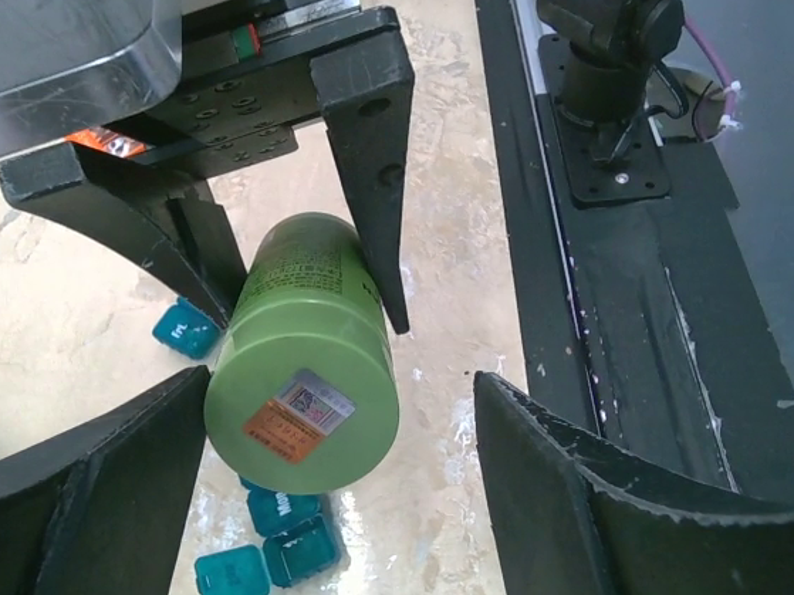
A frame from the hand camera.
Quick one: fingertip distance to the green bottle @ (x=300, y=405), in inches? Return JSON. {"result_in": 0.5}
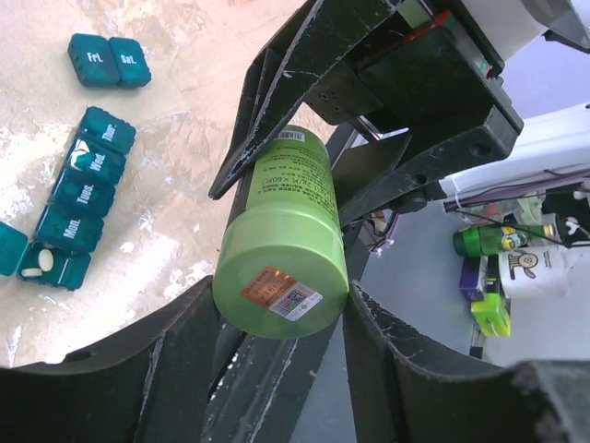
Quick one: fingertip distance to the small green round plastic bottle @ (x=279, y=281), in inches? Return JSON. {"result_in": 1.1}
